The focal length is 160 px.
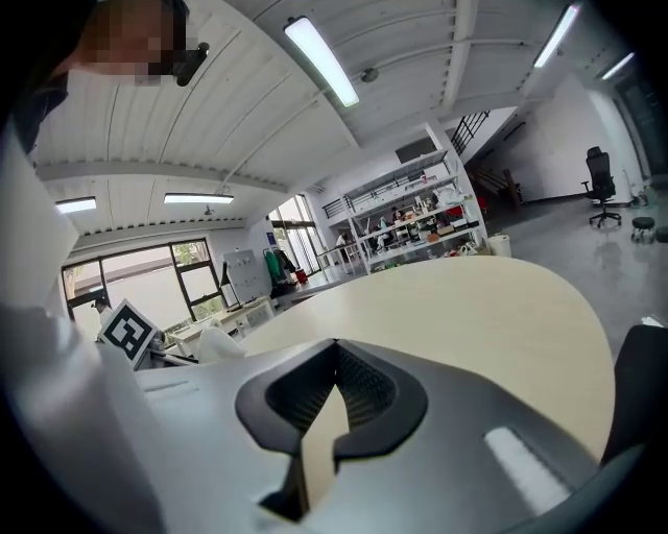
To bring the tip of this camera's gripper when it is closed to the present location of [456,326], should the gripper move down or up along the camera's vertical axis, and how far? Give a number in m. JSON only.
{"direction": "down", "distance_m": 0.075}

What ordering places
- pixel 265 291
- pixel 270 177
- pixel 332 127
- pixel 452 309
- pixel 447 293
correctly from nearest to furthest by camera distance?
1. pixel 452 309
2. pixel 447 293
3. pixel 332 127
4. pixel 270 177
5. pixel 265 291

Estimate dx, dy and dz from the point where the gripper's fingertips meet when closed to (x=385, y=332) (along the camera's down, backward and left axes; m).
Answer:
(0.118, -0.250, -0.119)

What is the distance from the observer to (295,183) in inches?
127.03

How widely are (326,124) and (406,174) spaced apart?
5.205ft

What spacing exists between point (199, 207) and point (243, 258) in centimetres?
150.5

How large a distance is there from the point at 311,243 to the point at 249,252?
257.5 cm

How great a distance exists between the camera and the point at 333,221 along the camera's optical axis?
5923mm

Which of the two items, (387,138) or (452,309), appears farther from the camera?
(387,138)

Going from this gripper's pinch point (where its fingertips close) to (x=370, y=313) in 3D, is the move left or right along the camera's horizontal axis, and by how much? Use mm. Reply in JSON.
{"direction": "right", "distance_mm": 104}

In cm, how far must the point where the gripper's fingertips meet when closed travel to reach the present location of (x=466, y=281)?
48.1

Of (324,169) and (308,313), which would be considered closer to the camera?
(308,313)

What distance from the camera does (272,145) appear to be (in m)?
1.951

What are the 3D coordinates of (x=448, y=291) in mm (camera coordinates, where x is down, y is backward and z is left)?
(85, -399, -314)

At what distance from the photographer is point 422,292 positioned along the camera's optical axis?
47.1cm

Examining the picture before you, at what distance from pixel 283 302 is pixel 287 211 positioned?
3152 mm

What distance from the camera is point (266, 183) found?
9.247ft

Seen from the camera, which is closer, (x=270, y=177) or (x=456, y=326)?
(x=456, y=326)

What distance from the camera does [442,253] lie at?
2392 millimetres

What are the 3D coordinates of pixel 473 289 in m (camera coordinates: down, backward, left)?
(0.071, -0.338, -0.351)

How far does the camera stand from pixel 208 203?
2527 millimetres

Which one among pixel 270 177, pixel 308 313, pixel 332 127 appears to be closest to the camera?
pixel 308 313

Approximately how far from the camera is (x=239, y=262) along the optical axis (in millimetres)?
3318

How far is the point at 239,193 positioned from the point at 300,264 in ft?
10.555

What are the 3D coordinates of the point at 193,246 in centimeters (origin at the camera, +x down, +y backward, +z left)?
(-37.8, -296.6, 351.5)

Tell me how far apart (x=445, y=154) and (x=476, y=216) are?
109.2 centimetres

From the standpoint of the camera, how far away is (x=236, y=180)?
2192 mm
